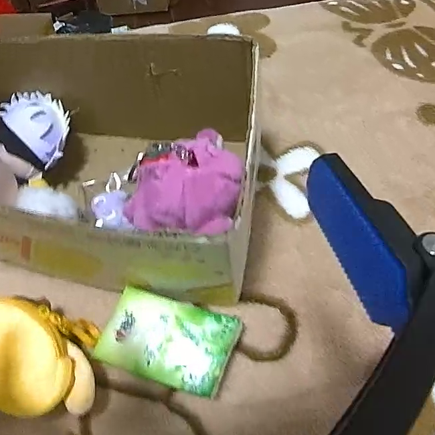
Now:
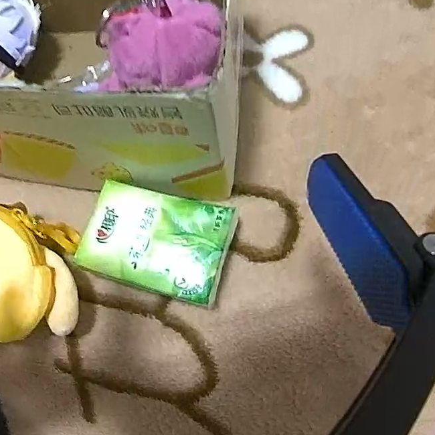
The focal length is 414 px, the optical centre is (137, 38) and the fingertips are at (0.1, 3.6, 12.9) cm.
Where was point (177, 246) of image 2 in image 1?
[187, 348]
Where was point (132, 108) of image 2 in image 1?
[158, 243]
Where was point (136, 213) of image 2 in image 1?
[153, 319]
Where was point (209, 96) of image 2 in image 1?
[226, 240]
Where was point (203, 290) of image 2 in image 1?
[207, 385]
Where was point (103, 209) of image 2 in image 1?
[122, 313]
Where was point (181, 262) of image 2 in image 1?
[190, 362]
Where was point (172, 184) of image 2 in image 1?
[186, 293]
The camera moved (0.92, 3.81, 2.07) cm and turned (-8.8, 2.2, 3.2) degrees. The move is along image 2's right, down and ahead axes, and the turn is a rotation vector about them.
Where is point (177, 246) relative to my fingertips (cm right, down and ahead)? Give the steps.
Match in image 1: (187, 348)
Lens distortion: too large to triangulate
Estimated depth ≈ 18.2 cm
Right of the camera ≈ 2.0 cm
Down from the camera ≈ 10.1 cm
From the fingertips = (right, down, depth) - fingertips = (2.0, 10.1, 18.2) - (0.1, 3.6, 12.9) = (1.9, 6.5, 5.3) cm
Between the fingers? no
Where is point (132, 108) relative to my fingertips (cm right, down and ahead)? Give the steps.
Match in image 1: (158, 243)
Lens distortion: too large to triangulate
Estimated depth ≈ 16.4 cm
Right of the camera = (x - centre x) × depth / focal length = (132 - 137) × 16.4 / 414 = -0.2 cm
Down from the camera = (y - centre y) × depth / focal length = (108 - 38) × 16.4 / 414 = 2.8 cm
From the fingertips = (right, down, depth) - fingertips = (-0.2, 2.8, 16.4) - (0.1, 3.6, 12.9) = (-0.3, -0.8, 3.5) cm
Between the fingers? no
